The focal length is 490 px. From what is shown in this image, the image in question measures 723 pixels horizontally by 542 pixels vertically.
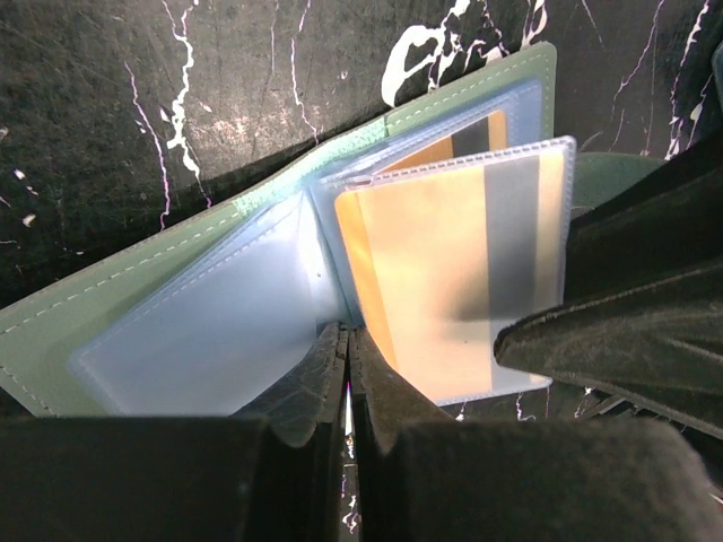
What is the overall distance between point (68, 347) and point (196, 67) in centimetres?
6.6

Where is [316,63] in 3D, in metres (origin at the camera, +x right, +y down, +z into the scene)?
(-0.010, -0.046, 0.110)

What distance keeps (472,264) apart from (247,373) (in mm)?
69

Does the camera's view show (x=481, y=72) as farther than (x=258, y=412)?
Yes

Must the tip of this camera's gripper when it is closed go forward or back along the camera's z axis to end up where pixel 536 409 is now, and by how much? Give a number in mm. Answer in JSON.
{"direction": "forward", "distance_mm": 104}

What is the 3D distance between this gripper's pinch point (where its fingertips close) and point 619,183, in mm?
109

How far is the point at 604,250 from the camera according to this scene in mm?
131

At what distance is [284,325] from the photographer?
0.444ft

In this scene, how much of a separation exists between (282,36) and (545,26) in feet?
0.262

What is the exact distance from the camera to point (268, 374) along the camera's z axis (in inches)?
5.51

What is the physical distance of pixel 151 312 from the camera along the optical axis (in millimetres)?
111

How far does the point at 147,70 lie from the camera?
93 millimetres

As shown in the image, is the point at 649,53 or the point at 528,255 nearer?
the point at 528,255

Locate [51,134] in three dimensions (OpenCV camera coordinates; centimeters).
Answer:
(-5.8, -2.5, 8.9)

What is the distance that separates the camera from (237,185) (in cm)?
11.3

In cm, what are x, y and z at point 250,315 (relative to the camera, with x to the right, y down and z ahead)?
(-2.9, 1.2, 12.7)

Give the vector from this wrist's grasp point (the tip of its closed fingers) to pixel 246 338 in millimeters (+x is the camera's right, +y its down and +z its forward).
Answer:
(-26, -1, -19)

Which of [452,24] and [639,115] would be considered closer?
[452,24]

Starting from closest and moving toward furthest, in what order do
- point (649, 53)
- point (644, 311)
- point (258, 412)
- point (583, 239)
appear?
point (258, 412)
point (644, 311)
point (583, 239)
point (649, 53)

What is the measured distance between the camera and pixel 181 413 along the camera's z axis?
0.132m

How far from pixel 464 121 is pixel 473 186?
27mm

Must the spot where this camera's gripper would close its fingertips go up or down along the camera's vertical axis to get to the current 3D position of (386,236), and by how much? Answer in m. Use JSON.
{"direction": "up", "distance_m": 0.028}

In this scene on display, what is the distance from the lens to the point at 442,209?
0.404 feet

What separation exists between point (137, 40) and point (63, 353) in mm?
67

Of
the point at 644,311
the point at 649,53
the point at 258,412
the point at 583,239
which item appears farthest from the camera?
the point at 649,53

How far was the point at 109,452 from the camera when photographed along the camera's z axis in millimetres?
32

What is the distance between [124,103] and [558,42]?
0.121 m
